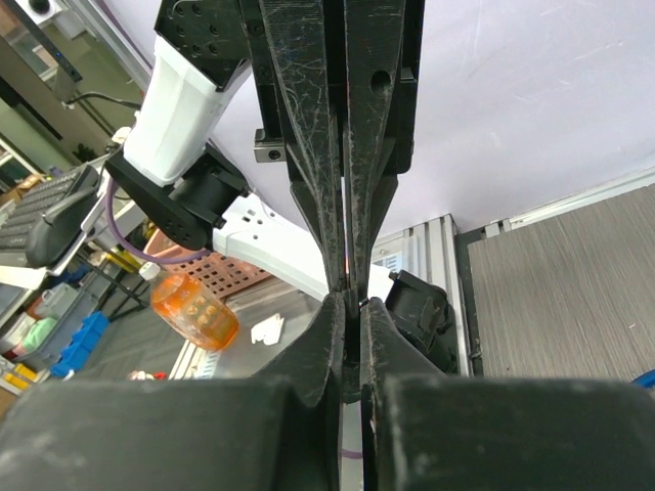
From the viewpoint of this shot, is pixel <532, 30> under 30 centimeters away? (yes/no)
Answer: no
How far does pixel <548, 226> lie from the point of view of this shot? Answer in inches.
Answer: About 24.5 inches.
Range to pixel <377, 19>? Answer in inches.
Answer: Close to 6.0 inches.
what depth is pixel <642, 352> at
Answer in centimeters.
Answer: About 42.6 centimeters.
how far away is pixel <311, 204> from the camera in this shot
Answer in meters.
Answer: Maybe 0.198 meters.
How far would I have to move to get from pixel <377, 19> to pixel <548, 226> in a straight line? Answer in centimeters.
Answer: Looks like 56.0 centimeters.
